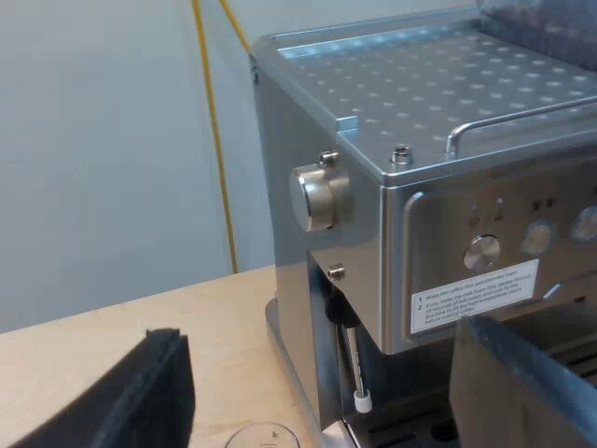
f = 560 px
Ranking the steam knob seen at (317,196) and the plain wall seen at (103,140) by distance from the camera, which comes out farther?
plain wall
Ranking the espresso machine seen at (420,112) and the pale wooden bench seen at (112,327) by distance from the camera, which comes out farther?
pale wooden bench
Ranking the point at (137,285) and the point at (430,418) by distance from the camera, which comes out farther?
point at (137,285)
